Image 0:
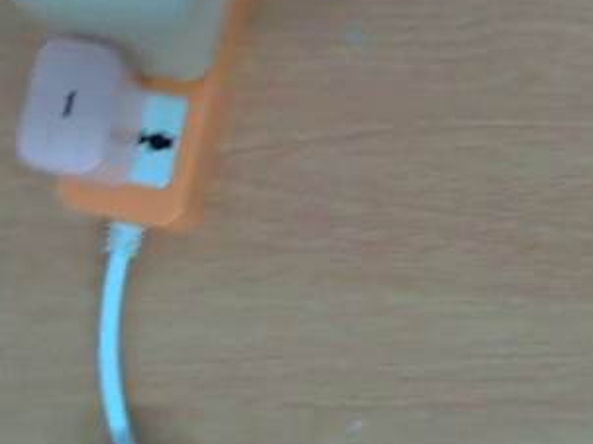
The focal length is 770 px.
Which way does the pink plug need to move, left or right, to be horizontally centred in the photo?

right

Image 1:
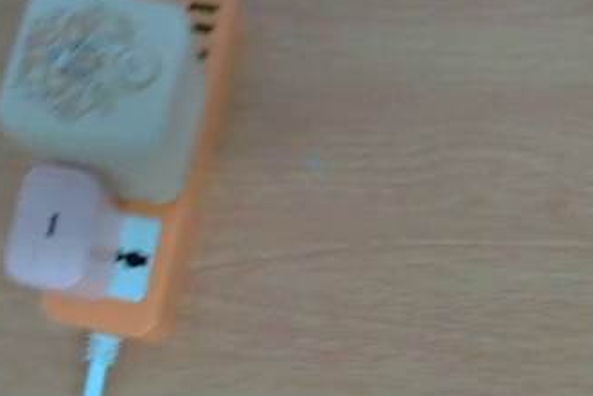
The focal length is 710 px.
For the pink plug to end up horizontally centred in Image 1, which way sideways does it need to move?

right

